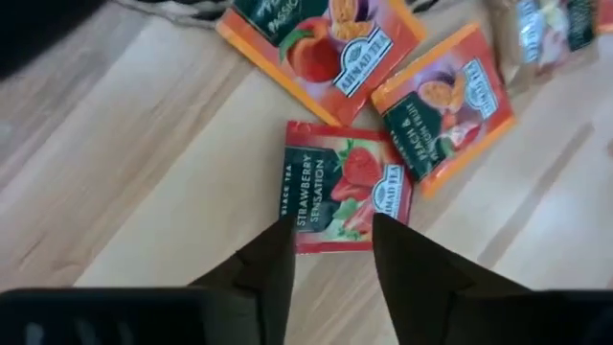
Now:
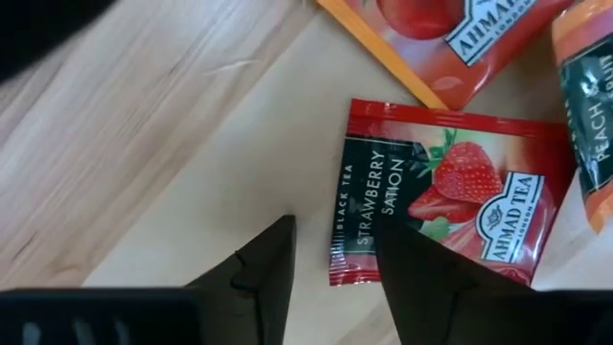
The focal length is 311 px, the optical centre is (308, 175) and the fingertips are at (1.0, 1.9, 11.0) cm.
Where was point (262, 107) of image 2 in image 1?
[221, 131]
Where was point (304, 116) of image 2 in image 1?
[252, 135]
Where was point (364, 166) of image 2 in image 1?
[299, 166]
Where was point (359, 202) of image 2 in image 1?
[297, 193]
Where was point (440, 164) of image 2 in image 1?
[346, 162]
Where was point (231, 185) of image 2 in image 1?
[202, 188]
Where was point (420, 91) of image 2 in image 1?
[323, 115]
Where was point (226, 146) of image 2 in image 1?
[194, 160]
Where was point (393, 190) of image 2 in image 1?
[319, 182]
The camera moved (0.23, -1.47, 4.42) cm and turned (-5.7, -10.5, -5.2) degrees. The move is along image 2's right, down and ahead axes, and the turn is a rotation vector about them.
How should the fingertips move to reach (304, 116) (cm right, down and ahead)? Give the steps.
Same point in image 1: (252, 135)
Lens distortion: small
With the camera's turn undone = (252, 135) rotated by (5.7, 10.5, 5.2) degrees = (314, 101)
Shift in y = 101 - 116 = -15 px
Pixels from centre = 101 - 175 = -74 px
Depth = (focal length * move down - pixels from centre * move ahead) / shift = (311 * (-1.47) - (-74) * 4.42) / (-15) = (-457.17 - (-327.08)) / (-15) = -130.09 / (-15) = 8.7 cm
Right of the camera = (x - centre x) * depth / focal length = (304 - 308) * 8.7 / 311 = -0.1 cm
Down from the camera = (y - centre y) * depth / focal length = (116 - 175) * 8.7 / 311 = -1.7 cm
From the fingertips = (right, down, depth) - fingertips = (-0.1, -1.7, 8.7) - (1.0, 1.9, 11.0) = (-1.1, -3.6, -2.3) cm
Between the fingers? no
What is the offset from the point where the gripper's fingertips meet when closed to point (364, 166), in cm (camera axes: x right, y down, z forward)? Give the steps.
Same point in image 1: (299, 166)
Lens distortion: small
With the camera's turn undone = (299, 166) rotated by (5.7, 10.5, 5.2) degrees = (359, 136)
Shift in y = 136 - 166 = -30 px
Pixels from centre = 136 - 175 = -39 px
Depth = (focal length * move down - pixels from centre * move ahead) / shift = (311 * (-1.47) - (-39) * 4.42) / (-30) = (-457.17 - (-172.38)) / (-30) = -284.79 / (-30) = 9.5 cm
Right of the camera = (x - centre x) * depth / focal length = (364 - 308) * 9.5 / 311 = 1.7 cm
Down from the camera = (y - centre y) * depth / focal length = (166 - 175) * 9.5 / 311 = -0.3 cm
From the fingertips = (right, down, depth) - fingertips = (1.7, -0.3, 9.5) - (1.0, 1.9, 11.0) = (0.7, -2.2, -1.5) cm
Between the fingers? no
